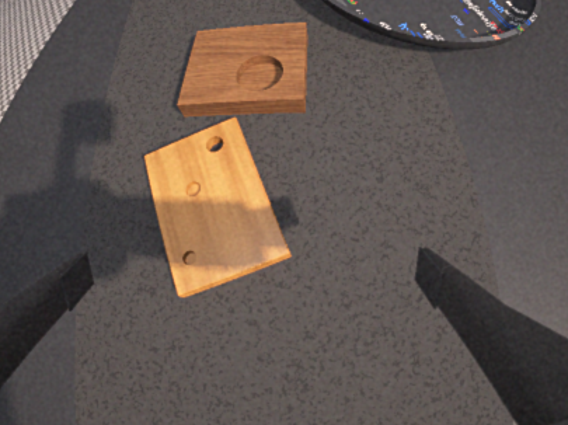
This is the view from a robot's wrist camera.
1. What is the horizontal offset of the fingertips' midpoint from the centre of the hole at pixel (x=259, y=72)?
approximately 0.13 metres
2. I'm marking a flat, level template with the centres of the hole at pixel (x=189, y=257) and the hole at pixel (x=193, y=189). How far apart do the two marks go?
approximately 0.04 metres
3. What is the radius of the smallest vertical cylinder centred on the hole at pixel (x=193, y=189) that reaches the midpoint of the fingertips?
approximately 0.08 metres
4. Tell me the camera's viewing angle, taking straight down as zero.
approximately 21°
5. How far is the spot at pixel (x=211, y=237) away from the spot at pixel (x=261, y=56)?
approximately 0.12 metres
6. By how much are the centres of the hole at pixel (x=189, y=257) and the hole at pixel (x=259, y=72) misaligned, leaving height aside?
approximately 0.12 metres
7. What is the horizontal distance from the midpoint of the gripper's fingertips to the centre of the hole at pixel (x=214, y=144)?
approximately 0.09 metres
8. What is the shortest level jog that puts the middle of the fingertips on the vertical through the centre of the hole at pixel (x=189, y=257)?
approximately 0.05 metres
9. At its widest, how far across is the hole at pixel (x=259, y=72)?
approximately 0.03 metres
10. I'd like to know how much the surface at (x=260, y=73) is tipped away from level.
approximately 0°
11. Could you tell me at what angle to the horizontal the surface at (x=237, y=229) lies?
approximately 0°
